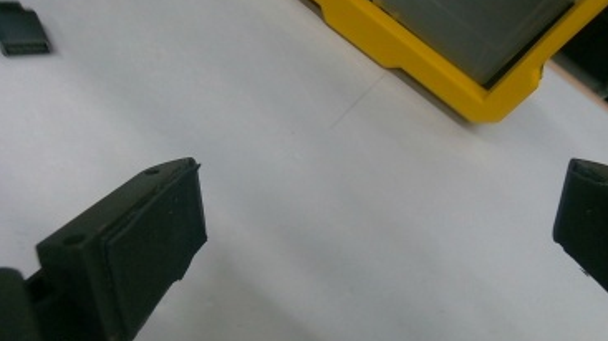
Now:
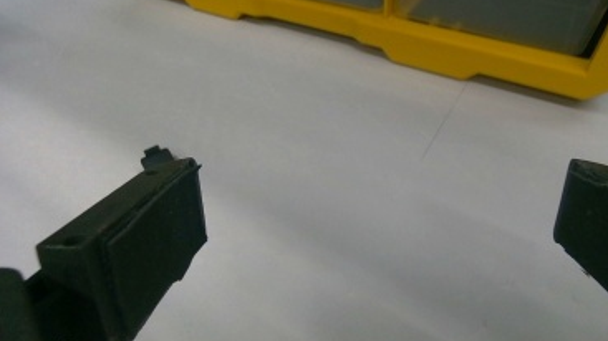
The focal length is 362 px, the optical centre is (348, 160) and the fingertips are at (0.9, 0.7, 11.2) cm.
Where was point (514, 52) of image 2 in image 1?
[435, 60]
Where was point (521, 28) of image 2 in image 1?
[446, 42]
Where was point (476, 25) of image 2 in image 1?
[411, 22]
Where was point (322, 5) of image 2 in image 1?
out of view
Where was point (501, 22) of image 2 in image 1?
[433, 29]
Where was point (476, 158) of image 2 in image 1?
[379, 143]
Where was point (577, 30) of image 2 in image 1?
[485, 63]
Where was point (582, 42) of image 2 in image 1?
[487, 74]
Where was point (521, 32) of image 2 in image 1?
[445, 45]
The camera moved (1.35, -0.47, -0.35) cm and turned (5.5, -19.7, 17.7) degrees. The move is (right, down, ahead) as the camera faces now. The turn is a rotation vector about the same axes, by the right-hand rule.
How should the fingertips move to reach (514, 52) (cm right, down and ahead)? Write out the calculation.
Same point in image 1: (435, 60)
Lens distortion: small
Without the rotation = (435, 60) rotated by (-5.5, 19.7, -17.7) degrees = (542, 41)
Shift in x = 542 − 514 = 28 px
Pixels from centre = 542 − 348 = 194 px
Depth = (focal length × move right − pixels from centre × move ahead) / shift = (362 × 1.35 − 194 × (-0.35)) / 28 = (488.7 − (-67.9)) / 28 = 556.6 / 28 = 19.9 cm
Right of the camera = (x − centre x) × depth / focal length = (514 − 348) × 19.9 / 362 = 9.1 cm
Down from the camera = (y − centre y) × depth / focal length = (52 − 160) × 19.9 / 362 = -5.9 cm
From the fingertips = (right, down, depth) − fingertips = (9.1, -5.9, 19.9) − (0.9, 0.7, 11.2) = (8.2, -6.6, 8.7) cm
Would closing now pinch that exact spot? no
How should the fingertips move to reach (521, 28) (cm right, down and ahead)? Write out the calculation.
Same point in image 1: (446, 42)
Lens distortion: small
Without the rotation = (446, 42) rotated by (-5.5, 19.7, -17.7) degrees = (548, 18)
Shift in x = 548 − 521 = 27 px
Pixels from centre = 548 − 348 = 200 px
Depth = (focal length × move right − pixels from centre × move ahead) / shift = (362 × 1.35 − 200 × (-0.35)) / 27 = (488.7 − (-70)) / 27 = 558.7 / 27 = 20.7 cm
Right of the camera = (x − centre x) × depth / focal length = (521 − 348) × 20.7 / 362 = 9.9 cm
Down from the camera = (y − centre y) × depth / focal length = (28 − 160) × 20.7 / 362 = -7.5 cm
From the fingertips = (right, down, depth) − fingertips = (9.9, -7.5, 20.7) − (0.9, 0.7, 11.2) = (9.0, -8.2, 9.5) cm
Would closing now pinch that exact spot? no
